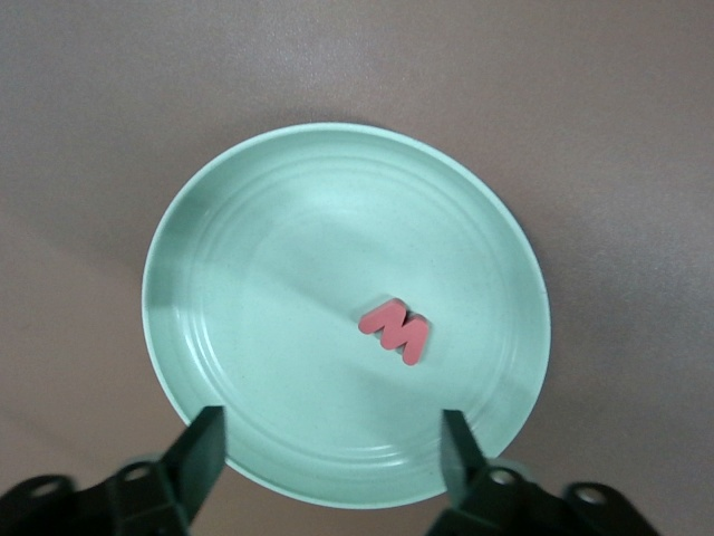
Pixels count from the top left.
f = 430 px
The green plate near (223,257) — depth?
About 227 mm.
